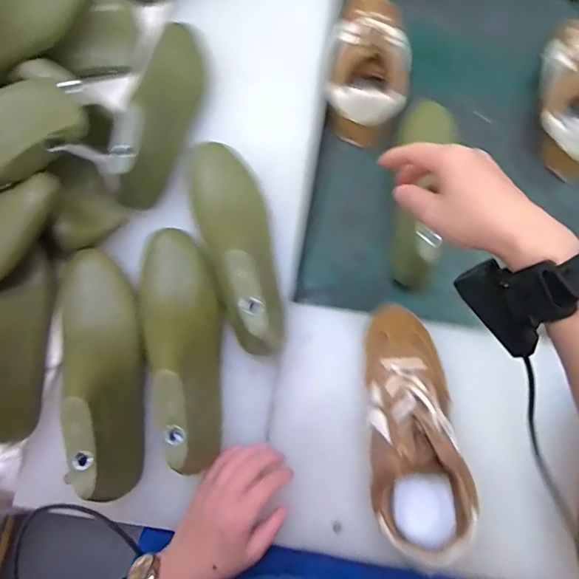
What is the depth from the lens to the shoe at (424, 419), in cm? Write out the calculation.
Edges: (411, 312), (424, 567)
Physical size across the line of sight ≈ 24.8 cm
Apparent size = √((424 − 411)² + (567 − 312)²) = 255 px
Focal length ≈ 470 px
Distance = focal length × physical size / apparent size = 470 × 24.8 / 255 = 45.7 cm
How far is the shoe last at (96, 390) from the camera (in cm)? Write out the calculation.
Edges: (102, 251), (101, 502)
Physical size across the line of sight ≈ 24.4 cm
Apparent size = √((102 − 101)² + (502 − 251)²) = 251 px
Distance = focal length × physical size / apparent size = 470 × 24.4 / 251 = 45.7 cm
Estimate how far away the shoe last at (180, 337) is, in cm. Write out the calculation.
Edges: (169, 227), (204, 471)
Physical size across the line of sight ≈ 24.6 cm
Apparent size = √((204 − 169)² + (471 − 227)²) = 246 px
Distance = focal length × physical size / apparent size = 470 × 24.6 / 246 = 47.0 cm
